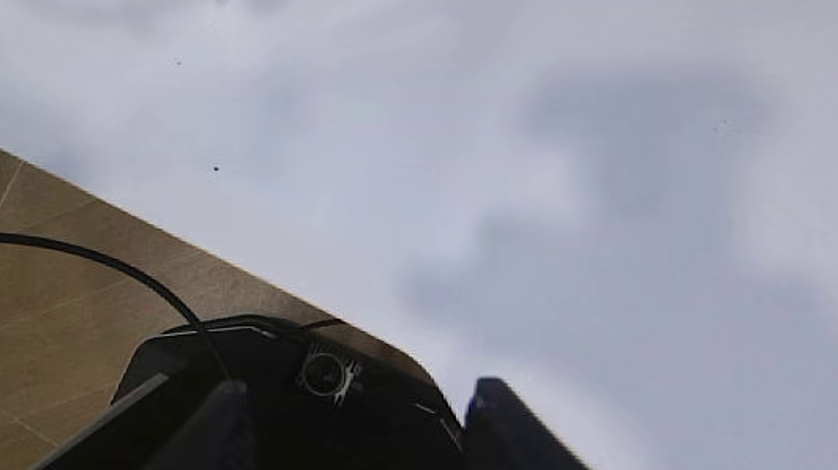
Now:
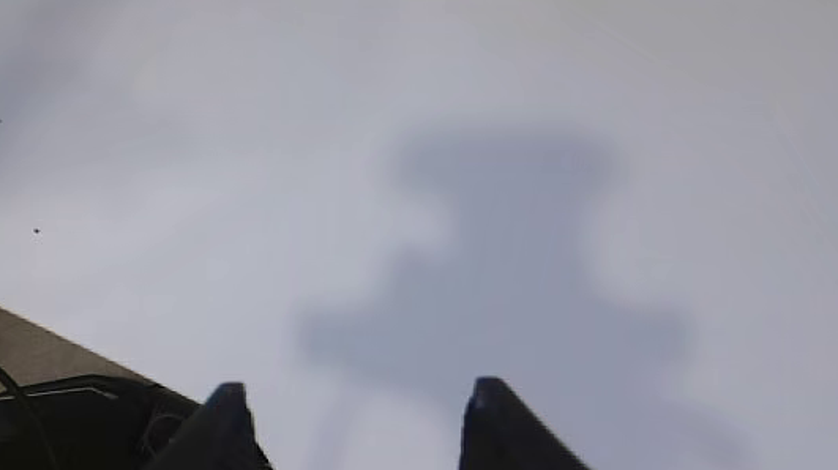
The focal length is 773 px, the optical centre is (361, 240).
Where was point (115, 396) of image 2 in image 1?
[273, 335]
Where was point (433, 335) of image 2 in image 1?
[617, 273]
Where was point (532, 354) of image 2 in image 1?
[731, 294]
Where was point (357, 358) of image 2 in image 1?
[534, 296]
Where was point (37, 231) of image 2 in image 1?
[216, 169]
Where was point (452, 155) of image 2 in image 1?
[639, 81]
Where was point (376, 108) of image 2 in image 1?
[554, 33]
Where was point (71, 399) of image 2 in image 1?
[233, 337]
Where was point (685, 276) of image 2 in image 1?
out of view
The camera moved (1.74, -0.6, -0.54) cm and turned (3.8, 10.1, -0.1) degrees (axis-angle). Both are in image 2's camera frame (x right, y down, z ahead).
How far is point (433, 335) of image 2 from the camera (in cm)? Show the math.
In image 1: (617, 273)
Lens distortion: small
Corrected for the turn = (617, 273) rotated by (-3.8, -10.1, 0.1) degrees = (473, 323)
Parallax in x = 473 - 433 = 40 px
Pixels from centre = 473 - 361 = 112 px
Depth = (focal length · move right - pixels from centre · move ahead) / parallax = (773 · 1.74 - 112 · (-0.54)) / 40 = (1345.02 - (-60.48)) / 40 = 1405.5 / 40 = 35.1 cm
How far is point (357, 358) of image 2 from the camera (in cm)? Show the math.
In image 1: (534, 296)
Lens distortion: small
Corrected for the turn = (534, 296) rotated by (-3.8, -10.1, 0.1) degrees = (395, 346)
Parallax in x = 395 - 357 = 38 px
Pixels from centre = 395 - 361 = 34 px
Depth = (focal length · move right - pixels from centre · move ahead) / parallax = (773 · 1.74 - 34 · (-0.54)) / 38 = (1345.02 - (-18.36)) / 38 = 1363.38 / 38 = 35.9 cm
